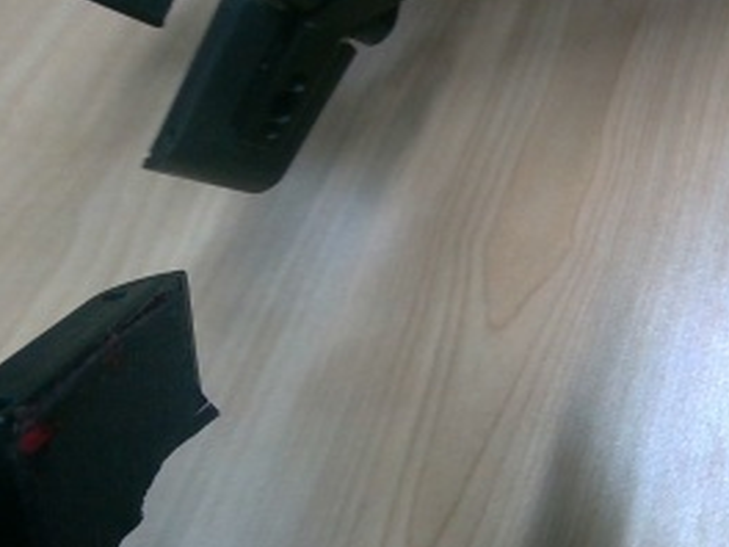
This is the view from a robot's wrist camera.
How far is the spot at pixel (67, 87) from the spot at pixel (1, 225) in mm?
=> about 55 mm
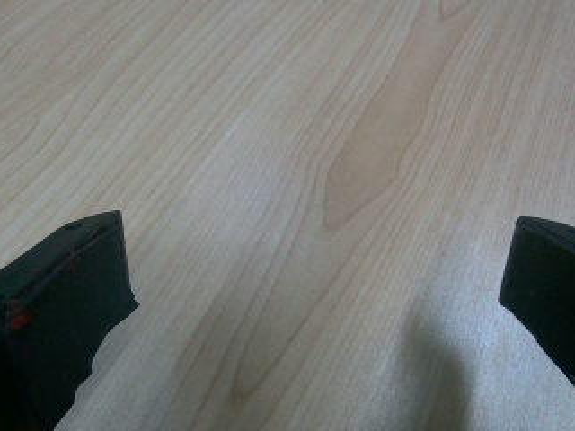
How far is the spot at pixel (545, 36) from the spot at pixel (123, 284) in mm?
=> about 205 mm
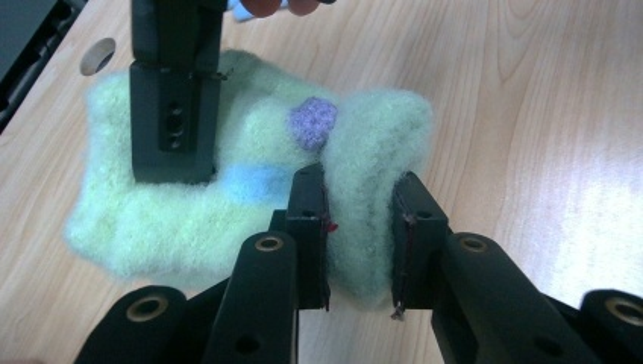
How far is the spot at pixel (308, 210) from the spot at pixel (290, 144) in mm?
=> about 30 mm
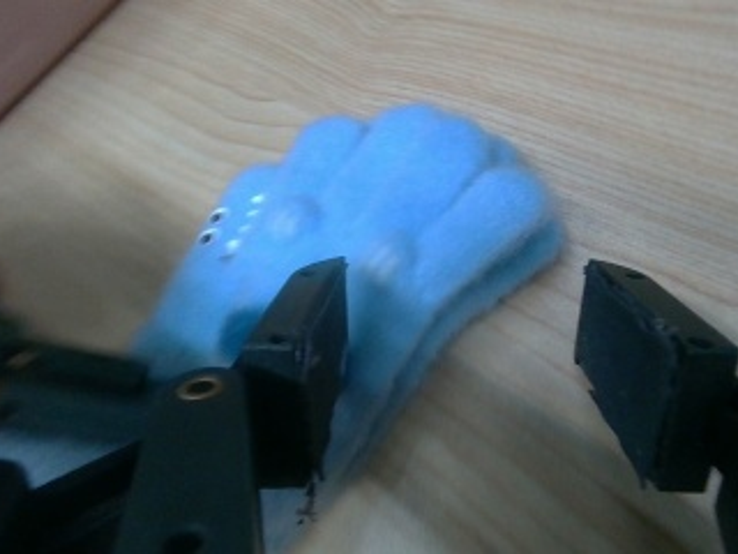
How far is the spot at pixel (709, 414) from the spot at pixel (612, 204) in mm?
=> about 68 mm
